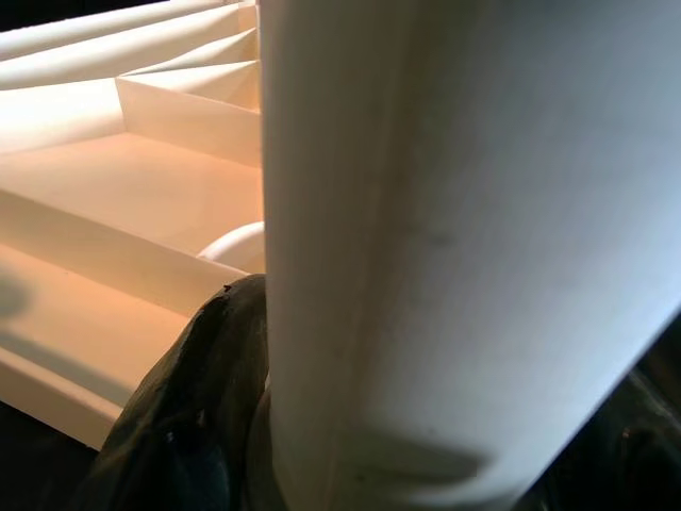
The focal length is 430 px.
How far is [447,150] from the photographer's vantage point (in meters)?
0.04

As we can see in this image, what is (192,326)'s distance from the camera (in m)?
0.07

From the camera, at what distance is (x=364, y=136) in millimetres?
45

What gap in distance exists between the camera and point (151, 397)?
6.2cm

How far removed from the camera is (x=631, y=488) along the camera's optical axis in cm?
5.4

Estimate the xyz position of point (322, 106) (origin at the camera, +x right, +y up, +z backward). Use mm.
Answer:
(-2, 15, -46)

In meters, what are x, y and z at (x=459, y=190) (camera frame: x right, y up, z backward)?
(0.013, 0.006, -0.045)

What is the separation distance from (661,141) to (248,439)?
0.213 feet

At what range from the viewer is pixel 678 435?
0.172 feet

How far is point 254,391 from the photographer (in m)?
0.07

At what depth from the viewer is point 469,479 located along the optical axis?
55 mm

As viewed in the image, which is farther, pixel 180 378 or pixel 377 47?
pixel 180 378

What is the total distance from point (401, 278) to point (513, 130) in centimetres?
2.0

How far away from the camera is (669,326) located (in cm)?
6.2

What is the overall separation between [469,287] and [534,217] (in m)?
0.01

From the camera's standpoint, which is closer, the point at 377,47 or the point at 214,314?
the point at 377,47

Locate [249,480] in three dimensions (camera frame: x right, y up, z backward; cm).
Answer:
(-1.4, -3.4, -6.3)

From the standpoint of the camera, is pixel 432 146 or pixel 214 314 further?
pixel 214 314

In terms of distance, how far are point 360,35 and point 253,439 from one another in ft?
0.19
